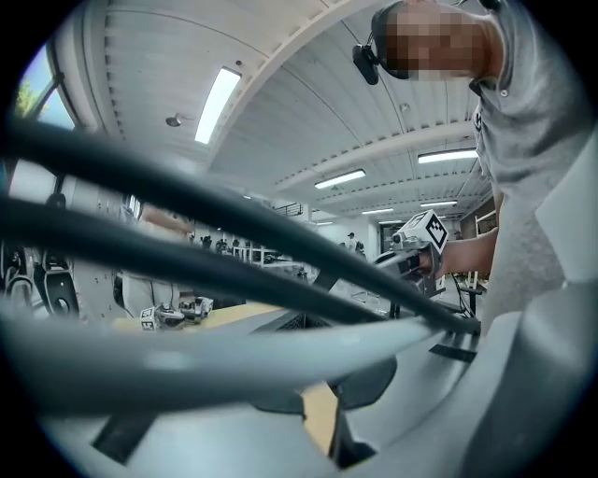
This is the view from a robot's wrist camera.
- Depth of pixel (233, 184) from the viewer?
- 122.2 inches from the camera.
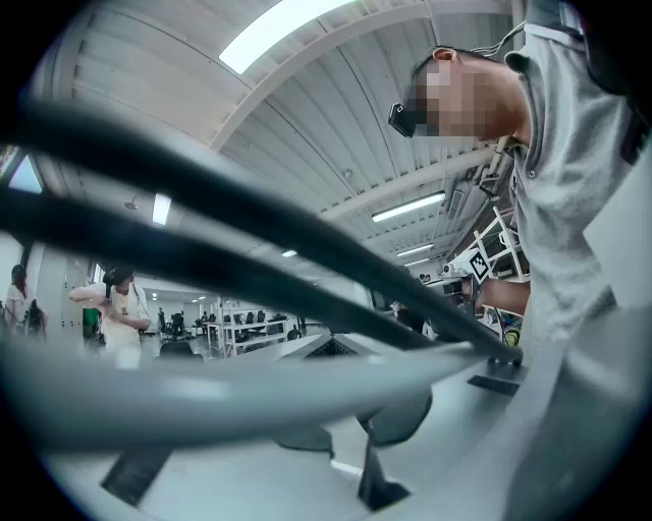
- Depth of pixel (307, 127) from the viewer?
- 48.5 inches from the camera.
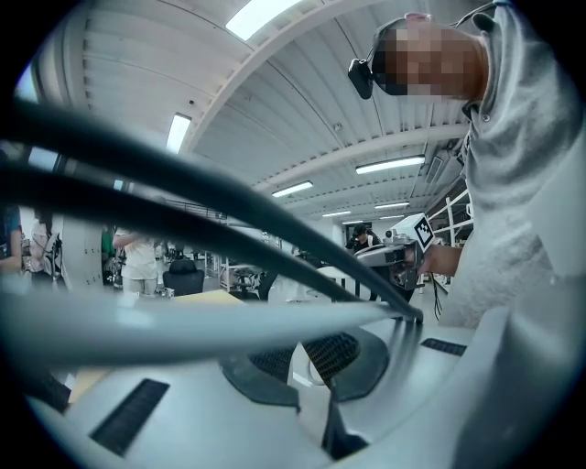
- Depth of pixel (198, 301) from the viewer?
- 35.9 inches from the camera.
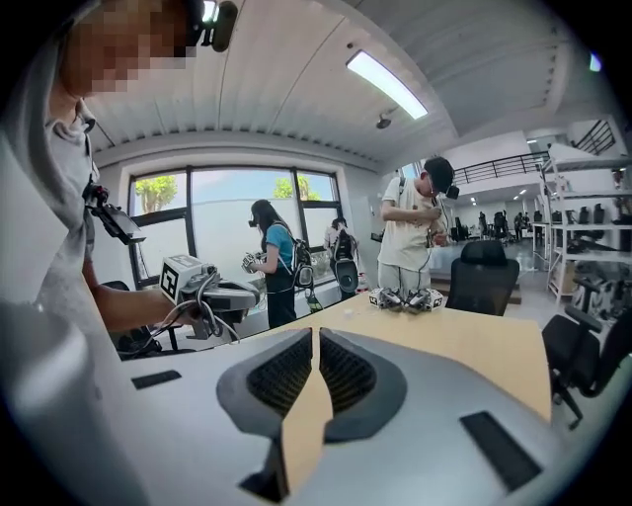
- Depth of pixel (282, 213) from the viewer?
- 92.3 inches from the camera.
